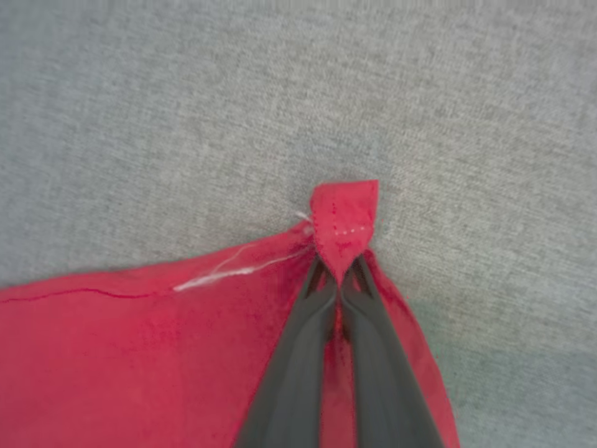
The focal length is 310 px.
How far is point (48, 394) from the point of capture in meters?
0.112

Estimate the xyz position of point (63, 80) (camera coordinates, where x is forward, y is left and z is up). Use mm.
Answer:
(112, 83, 51)

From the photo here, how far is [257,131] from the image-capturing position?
10.1cm

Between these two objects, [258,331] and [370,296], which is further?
[258,331]

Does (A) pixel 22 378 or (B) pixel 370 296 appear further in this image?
(A) pixel 22 378

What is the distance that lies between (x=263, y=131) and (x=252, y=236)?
0.114 feet

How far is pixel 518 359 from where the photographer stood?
0.094 m

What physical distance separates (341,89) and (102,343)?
117 mm

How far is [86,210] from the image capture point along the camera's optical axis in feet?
0.374

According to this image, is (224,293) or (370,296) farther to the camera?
(224,293)

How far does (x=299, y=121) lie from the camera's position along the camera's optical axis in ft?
0.324

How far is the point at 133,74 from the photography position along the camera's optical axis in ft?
0.351

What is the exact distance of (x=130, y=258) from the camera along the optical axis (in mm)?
113

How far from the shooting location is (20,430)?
0.375 ft

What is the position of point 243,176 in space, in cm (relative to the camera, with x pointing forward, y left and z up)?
(10.3, 1.8, 1.6)

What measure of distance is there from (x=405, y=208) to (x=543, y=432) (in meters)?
0.092

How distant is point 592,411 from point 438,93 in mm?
120

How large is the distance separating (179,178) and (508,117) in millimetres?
109

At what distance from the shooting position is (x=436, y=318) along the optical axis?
0.097 meters

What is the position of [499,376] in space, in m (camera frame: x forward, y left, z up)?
(0.095, -0.067, -0.051)

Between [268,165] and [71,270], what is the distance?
8.4cm
